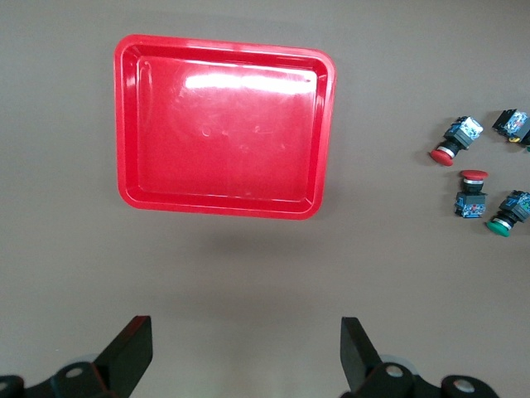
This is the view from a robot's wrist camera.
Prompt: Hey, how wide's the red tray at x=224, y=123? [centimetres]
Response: Probably around 32.7 centimetres.

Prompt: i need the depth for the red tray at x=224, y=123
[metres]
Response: Somewhere near 0.522 metres.

